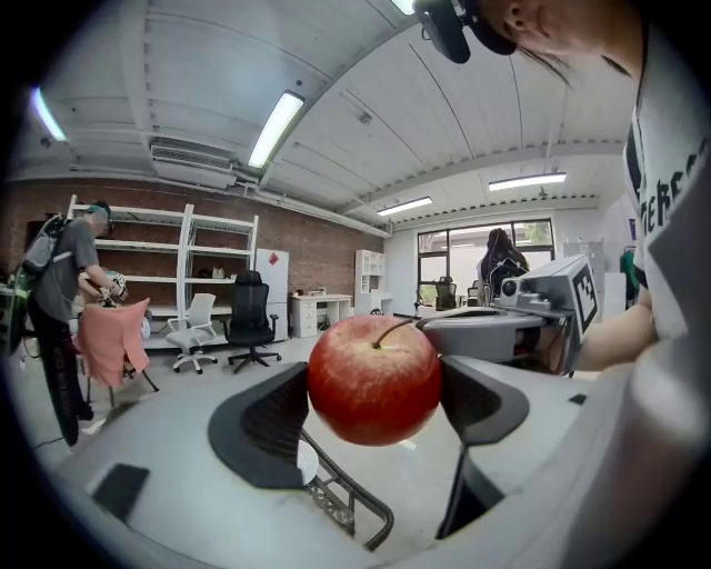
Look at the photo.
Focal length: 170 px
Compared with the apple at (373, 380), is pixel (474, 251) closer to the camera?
no
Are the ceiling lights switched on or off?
The ceiling lights are switched on.
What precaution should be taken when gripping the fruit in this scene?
Grip gently to avoid bruising.
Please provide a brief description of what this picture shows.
A gripper with black fingertips holds a red apple in a bright workshop with shelves, office chairs and people in the room.
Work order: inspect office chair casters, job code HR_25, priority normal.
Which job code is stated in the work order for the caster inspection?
HR_25
